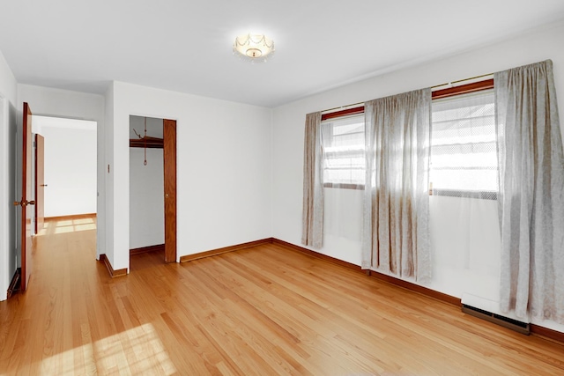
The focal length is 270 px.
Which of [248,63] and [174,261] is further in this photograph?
[174,261]

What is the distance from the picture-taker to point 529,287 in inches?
88.9

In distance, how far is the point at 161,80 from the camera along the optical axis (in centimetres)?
348

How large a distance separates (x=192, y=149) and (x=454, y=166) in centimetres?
346

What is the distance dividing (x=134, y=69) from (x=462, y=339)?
4175 millimetres

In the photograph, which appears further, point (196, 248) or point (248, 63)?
point (196, 248)

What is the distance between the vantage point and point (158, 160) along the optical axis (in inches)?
189

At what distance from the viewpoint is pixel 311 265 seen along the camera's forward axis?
3996 millimetres

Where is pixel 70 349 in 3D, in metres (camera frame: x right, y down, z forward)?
(-1.61, 1.23, 2.06)

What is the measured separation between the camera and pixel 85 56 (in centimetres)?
274

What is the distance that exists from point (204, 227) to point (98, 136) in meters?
2.12

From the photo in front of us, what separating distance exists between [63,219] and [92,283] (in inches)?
226

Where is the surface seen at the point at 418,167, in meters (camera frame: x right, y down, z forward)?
(1.47, -0.22, 2.93)

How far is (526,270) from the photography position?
2.23 meters

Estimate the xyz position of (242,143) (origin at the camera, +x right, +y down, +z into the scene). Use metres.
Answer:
(-0.69, -0.78, 4.78)

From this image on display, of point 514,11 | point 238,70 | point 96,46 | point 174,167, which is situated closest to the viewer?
point 514,11

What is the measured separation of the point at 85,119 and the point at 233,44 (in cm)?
290

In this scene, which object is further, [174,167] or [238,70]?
[174,167]

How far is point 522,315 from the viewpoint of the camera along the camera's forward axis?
226 centimetres

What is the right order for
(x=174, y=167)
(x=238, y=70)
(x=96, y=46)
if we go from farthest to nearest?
1. (x=174, y=167)
2. (x=238, y=70)
3. (x=96, y=46)

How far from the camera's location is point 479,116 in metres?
2.56

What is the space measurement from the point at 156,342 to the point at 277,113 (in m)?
4.03

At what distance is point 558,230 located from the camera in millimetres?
2113
